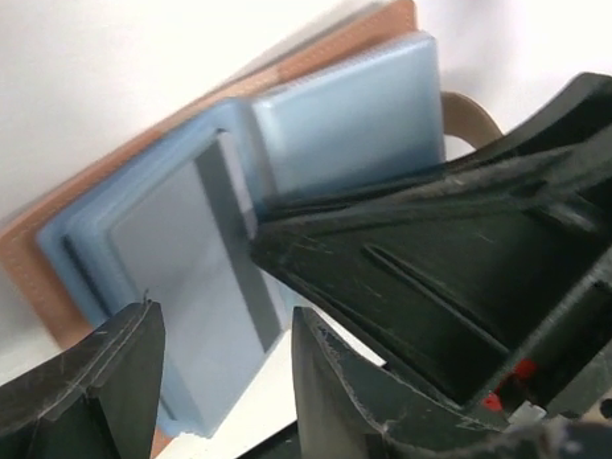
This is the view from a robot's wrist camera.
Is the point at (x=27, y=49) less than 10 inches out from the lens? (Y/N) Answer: Y.
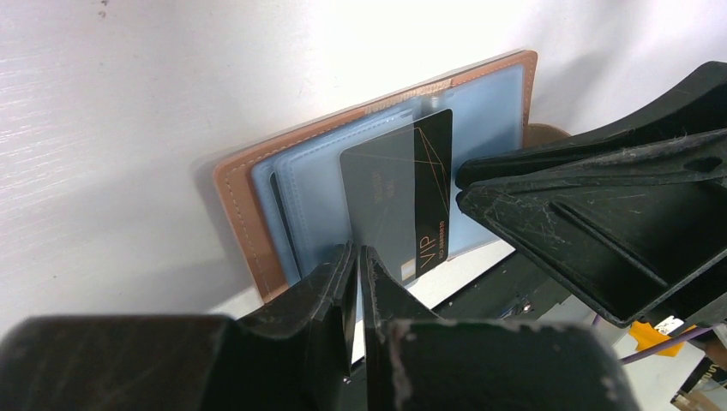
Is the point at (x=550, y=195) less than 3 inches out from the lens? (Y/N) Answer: N.
